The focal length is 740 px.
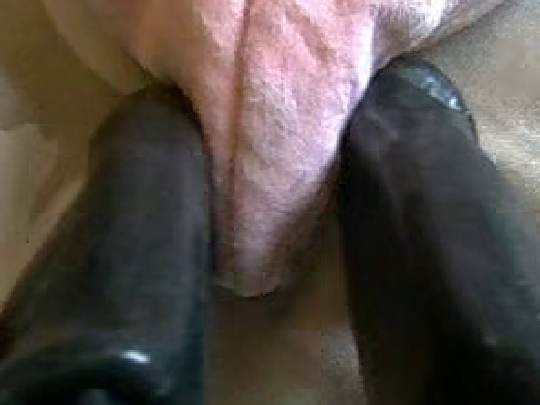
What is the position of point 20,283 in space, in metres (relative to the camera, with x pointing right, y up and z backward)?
(-0.027, -0.009, -0.077)

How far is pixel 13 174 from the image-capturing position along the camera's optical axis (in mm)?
96

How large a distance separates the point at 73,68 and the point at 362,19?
0.037 metres

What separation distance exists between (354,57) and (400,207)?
0.058 ft

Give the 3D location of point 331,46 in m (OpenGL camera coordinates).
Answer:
(0.006, 0.016, -0.075)

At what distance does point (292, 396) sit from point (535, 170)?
3.9cm

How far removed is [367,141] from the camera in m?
0.074

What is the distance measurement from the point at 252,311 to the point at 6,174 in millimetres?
38

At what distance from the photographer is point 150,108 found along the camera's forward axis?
8.3cm

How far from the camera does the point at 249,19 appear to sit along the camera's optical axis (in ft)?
0.254

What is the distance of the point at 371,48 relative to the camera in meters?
0.078

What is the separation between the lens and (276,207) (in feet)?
0.264

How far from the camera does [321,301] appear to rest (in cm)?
8.8

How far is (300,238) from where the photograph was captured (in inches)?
3.36

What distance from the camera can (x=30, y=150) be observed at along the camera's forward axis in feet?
0.311

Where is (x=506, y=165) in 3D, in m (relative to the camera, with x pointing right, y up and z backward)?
(0.027, 0.004, -0.084)
